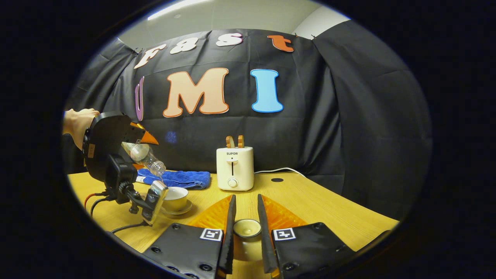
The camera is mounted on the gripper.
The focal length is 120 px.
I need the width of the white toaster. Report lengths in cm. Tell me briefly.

Approximately 12.4 cm.

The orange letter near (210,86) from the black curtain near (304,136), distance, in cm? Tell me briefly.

Around 58.7 cm, point to point.

